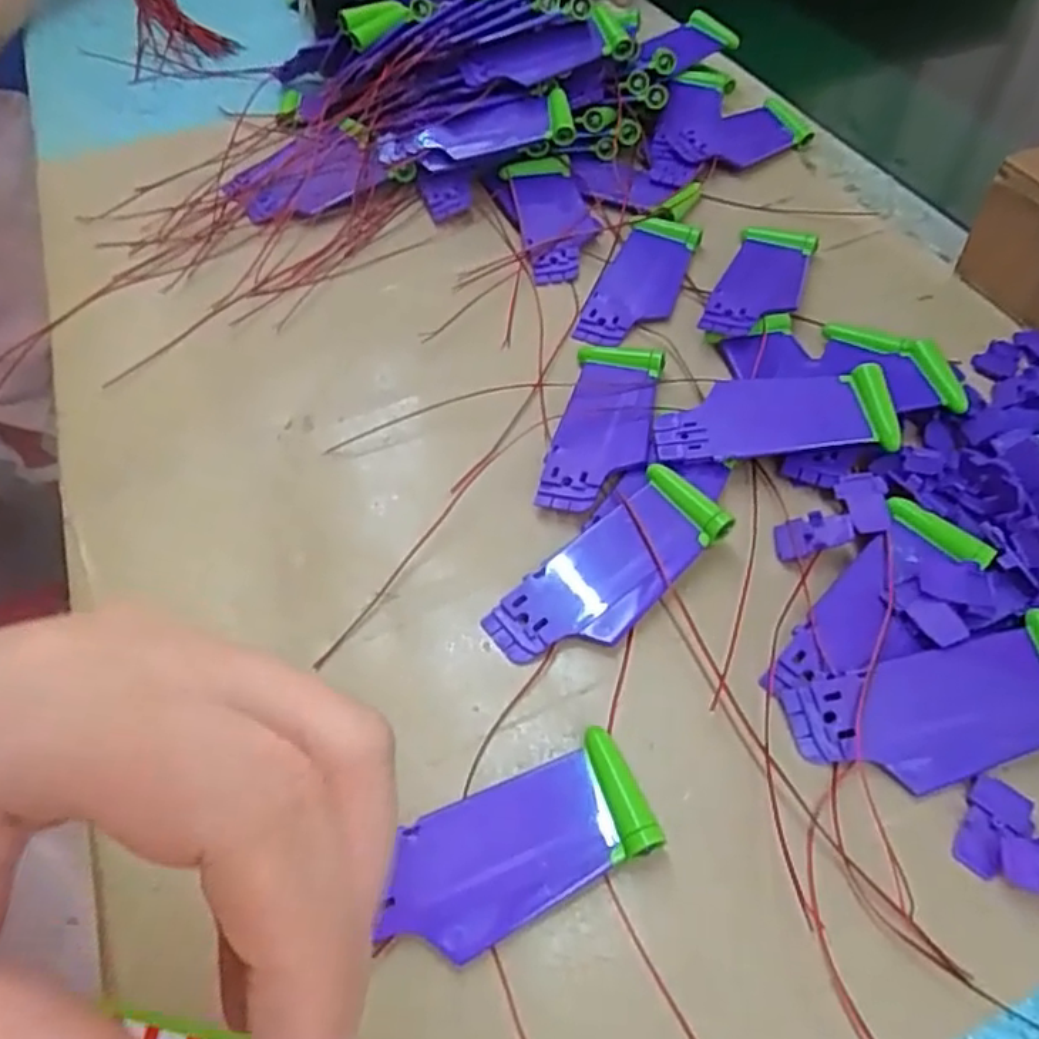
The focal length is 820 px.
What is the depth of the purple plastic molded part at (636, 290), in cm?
39.3
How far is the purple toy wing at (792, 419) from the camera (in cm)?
31.8
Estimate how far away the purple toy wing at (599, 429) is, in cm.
33.1
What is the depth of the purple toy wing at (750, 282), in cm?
38.6
